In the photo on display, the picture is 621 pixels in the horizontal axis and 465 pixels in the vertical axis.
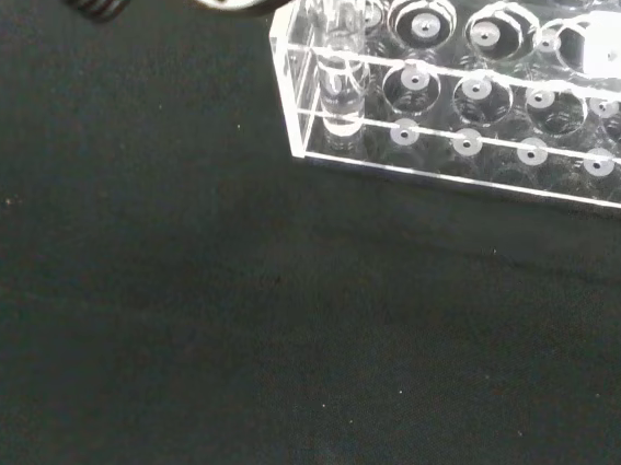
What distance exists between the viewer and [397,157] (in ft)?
0.85

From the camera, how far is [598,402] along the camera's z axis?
0.739 ft

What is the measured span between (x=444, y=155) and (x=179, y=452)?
14.4 centimetres

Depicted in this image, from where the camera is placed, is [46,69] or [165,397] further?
[46,69]

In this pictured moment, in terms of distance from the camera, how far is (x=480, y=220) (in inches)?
9.81

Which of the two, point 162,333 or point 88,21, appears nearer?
point 162,333

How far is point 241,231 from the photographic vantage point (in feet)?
0.83

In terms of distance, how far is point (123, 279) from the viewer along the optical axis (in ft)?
0.81

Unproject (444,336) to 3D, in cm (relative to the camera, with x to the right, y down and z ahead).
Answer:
(4.7, 3.7, 23.5)

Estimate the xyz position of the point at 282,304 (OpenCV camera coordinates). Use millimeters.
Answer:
(-10, 26, 242)

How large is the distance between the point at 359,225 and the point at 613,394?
0.344 ft

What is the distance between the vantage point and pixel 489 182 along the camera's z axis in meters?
0.25

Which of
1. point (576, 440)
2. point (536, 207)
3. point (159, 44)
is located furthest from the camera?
point (159, 44)

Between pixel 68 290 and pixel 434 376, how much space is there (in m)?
0.14

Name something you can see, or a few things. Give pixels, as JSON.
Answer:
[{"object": "clear test tube", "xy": [342, 71]}, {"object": "clear plastic rack", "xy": [486, 94]}]

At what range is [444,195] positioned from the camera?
0.25 m

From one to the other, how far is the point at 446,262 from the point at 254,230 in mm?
72

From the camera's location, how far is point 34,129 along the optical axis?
10.69 inches
